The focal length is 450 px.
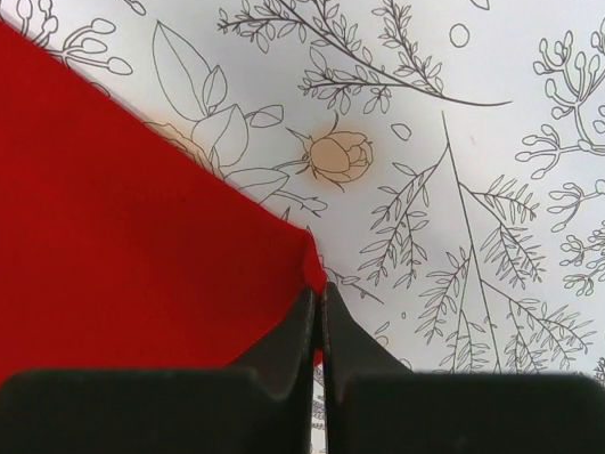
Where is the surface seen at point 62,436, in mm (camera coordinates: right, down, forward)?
(-17, 15, 31)

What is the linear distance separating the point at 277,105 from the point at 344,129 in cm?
2.1

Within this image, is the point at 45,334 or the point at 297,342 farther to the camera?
the point at 45,334

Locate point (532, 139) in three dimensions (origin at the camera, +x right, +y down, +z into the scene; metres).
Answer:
(0.074, -0.028, 0.140)

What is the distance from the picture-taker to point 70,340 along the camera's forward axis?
0.146 m

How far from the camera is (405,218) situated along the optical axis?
0.481 ft

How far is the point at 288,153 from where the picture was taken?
0.436 ft

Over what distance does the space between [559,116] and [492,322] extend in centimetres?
7.9

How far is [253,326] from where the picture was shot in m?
0.154

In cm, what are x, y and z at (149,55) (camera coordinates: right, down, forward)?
(-4.0, -4.4, 11.8)

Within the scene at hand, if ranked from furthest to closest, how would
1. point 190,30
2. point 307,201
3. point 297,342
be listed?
point 307,201, point 190,30, point 297,342

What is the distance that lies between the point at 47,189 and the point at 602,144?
173mm

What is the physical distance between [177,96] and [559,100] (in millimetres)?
115

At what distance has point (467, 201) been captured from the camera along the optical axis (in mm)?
147

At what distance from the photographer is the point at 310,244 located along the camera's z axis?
0.475 ft

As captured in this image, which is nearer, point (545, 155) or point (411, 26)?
point (411, 26)

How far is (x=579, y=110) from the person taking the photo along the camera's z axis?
0.138 metres

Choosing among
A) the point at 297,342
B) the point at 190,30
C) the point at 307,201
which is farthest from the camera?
the point at 307,201

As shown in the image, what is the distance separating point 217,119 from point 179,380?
103mm

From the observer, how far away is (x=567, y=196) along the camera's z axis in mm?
151

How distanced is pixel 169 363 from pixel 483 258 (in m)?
0.116

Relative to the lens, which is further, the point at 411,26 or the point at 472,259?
the point at 472,259

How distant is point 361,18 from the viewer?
0.395 ft
